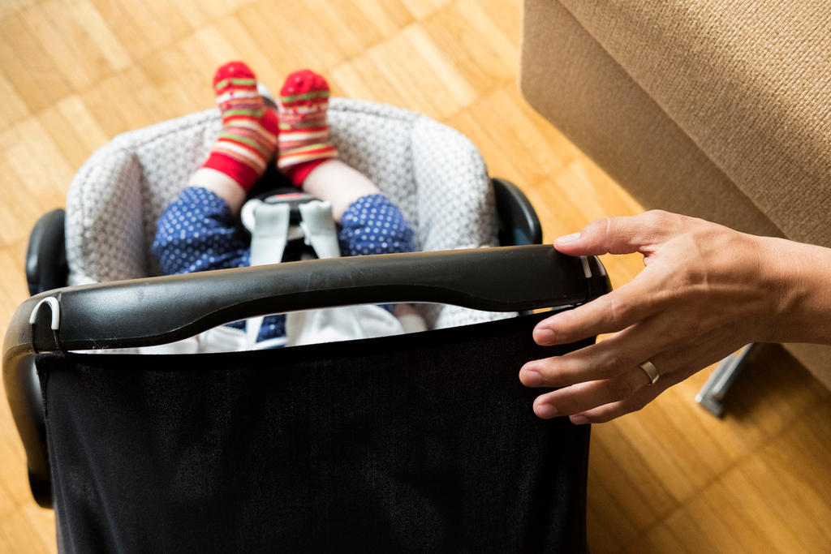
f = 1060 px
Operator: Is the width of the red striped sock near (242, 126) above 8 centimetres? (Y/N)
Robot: N
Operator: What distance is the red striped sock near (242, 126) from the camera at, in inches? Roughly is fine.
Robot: 34 inches
